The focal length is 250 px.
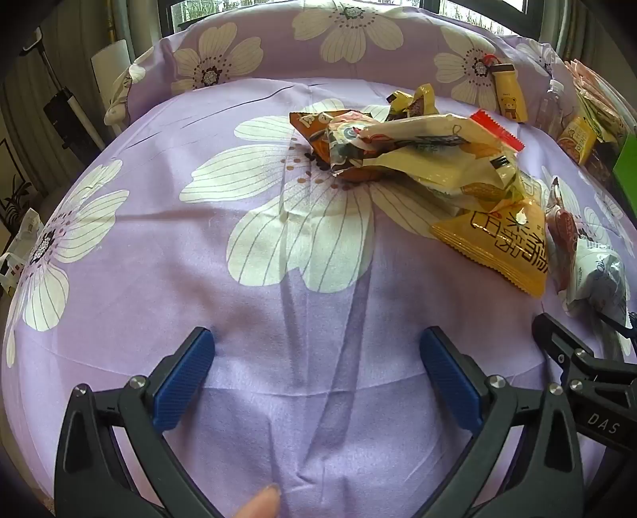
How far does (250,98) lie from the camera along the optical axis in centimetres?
27.4

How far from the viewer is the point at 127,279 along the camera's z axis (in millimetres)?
117

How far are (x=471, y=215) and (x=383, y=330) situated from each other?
0.267 feet

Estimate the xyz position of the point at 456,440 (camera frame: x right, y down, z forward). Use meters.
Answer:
(0.059, 0.078, 0.072)

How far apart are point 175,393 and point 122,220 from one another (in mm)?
153

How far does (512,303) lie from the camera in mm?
110

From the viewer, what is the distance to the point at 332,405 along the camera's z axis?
3.38 inches

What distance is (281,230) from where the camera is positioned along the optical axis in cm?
14.0

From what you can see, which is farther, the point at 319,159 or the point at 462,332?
the point at 319,159

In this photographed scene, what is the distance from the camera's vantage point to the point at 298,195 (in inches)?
6.21

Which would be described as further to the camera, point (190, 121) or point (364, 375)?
point (190, 121)

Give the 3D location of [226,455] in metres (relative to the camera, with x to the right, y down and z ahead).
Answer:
(-0.037, 0.077, 0.069)

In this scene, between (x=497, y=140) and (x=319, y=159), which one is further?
(x=319, y=159)

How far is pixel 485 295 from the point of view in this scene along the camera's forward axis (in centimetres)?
11.4

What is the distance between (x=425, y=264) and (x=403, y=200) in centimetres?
5.2

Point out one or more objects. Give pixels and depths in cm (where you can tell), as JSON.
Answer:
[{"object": "yellow bear-print bottle", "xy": [509, 93]}, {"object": "orange packet", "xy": [501, 243], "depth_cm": 10.8}, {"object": "lilac sheet", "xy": [159, 279], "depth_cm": 11.9}, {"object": "clear plastic bottle", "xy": [551, 106]}, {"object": "window", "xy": [198, 12]}]

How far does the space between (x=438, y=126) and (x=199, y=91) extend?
443 mm

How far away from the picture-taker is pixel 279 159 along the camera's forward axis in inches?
7.20
